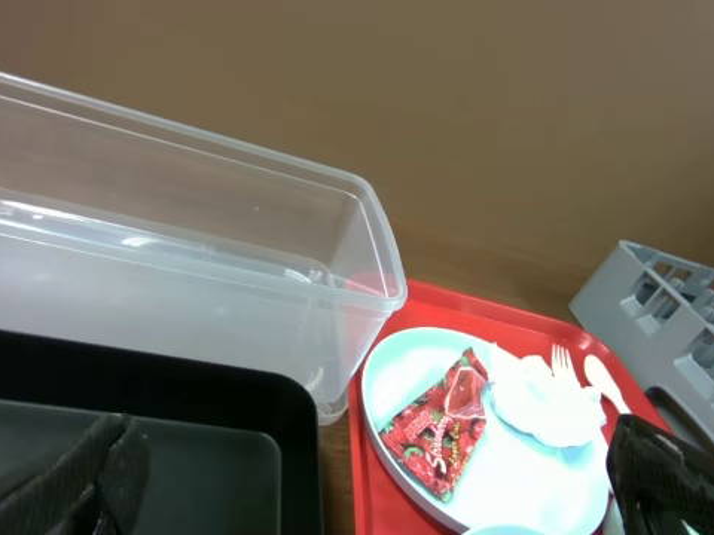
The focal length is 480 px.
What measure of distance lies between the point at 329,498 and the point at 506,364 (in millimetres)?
205

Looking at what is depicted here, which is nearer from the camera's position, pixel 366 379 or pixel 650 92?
pixel 366 379

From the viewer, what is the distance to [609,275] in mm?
549

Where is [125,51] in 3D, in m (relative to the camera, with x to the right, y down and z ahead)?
(-0.244, -0.229, 0.520)

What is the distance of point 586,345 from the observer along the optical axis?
0.499 meters

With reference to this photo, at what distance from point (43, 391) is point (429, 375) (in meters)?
0.255

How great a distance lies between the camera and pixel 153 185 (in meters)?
0.396

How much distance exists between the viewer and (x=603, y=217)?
0.683m

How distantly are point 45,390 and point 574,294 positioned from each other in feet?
1.959

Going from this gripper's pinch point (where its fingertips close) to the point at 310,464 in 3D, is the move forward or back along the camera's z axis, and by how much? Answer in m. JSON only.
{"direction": "forward", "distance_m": 0.157}

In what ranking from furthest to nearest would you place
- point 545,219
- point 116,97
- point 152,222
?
1. point 545,219
2. point 116,97
3. point 152,222

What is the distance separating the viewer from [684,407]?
41.7 centimetres

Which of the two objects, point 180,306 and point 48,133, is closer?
point 180,306

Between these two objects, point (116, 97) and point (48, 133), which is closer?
point (48, 133)

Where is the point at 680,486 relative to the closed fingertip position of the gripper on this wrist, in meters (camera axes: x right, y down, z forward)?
(0.046, -0.001, -0.025)

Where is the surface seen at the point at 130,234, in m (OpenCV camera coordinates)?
(-0.186, -0.028, 0.406)

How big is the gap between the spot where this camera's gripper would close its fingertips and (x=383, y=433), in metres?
0.223

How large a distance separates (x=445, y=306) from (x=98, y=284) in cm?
32.6

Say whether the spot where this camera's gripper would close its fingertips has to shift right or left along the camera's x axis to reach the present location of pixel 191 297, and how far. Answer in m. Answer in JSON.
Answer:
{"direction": "left", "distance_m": 0.088}

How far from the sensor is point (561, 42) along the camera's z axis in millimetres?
547

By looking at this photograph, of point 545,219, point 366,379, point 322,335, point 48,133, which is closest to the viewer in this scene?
point 322,335

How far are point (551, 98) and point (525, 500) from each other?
47.0 cm

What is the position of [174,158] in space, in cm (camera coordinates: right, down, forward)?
(-14.3, -8.6, 38.6)

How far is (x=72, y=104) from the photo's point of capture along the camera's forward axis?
1.176ft

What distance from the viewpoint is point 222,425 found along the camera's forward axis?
28.6 cm

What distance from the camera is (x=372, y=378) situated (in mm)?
346

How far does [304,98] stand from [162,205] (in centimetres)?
23.2
